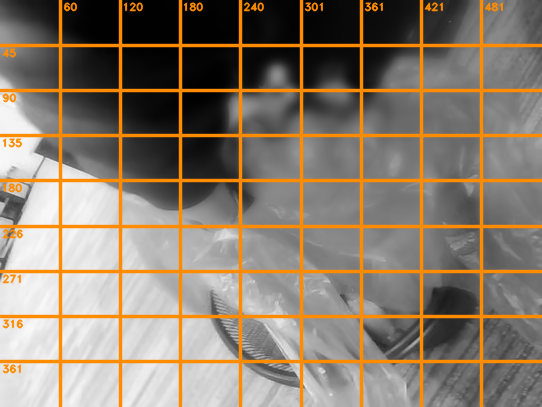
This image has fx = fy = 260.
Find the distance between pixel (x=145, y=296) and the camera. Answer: 913 millimeters.
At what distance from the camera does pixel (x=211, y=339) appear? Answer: 618 millimeters.
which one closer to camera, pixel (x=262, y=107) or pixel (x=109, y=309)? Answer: Pixel (x=262, y=107).
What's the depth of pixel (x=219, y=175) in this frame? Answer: 73 millimeters.
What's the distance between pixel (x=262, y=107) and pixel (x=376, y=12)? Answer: 45 millimeters.
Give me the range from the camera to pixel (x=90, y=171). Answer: 61 millimeters.
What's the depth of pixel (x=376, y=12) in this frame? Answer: 45 millimeters.
